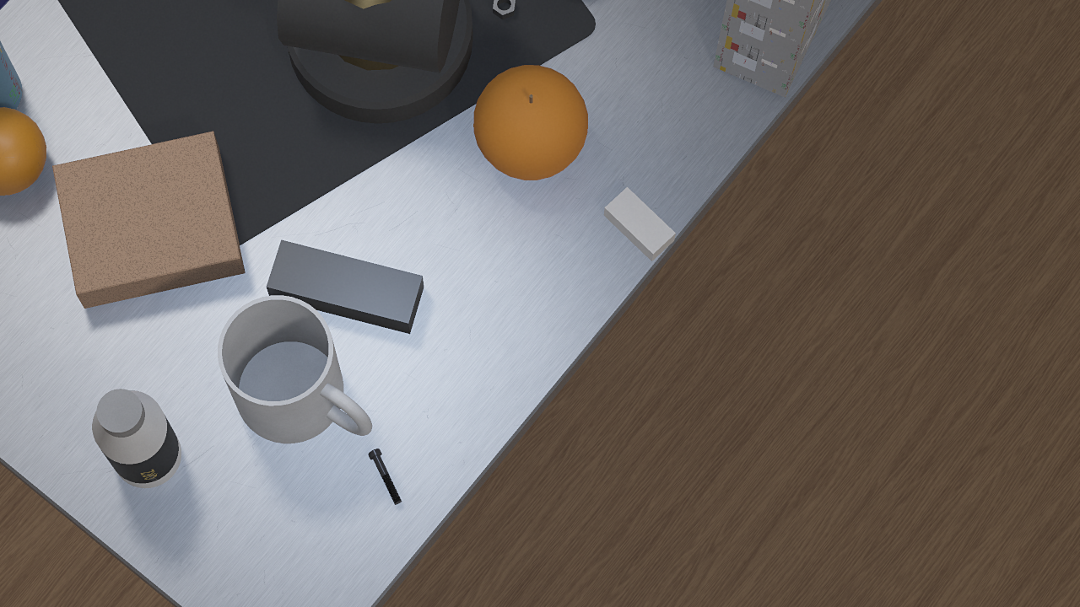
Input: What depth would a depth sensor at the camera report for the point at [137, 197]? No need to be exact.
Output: 1.6 meters
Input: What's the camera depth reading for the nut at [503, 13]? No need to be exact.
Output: 1.7 meters
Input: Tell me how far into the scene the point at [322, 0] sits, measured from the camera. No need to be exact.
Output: 1.6 meters
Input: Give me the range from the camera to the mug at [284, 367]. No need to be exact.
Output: 1.6 meters
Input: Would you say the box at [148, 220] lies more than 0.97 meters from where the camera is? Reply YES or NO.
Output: YES
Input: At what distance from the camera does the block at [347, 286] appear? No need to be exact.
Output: 1.6 meters
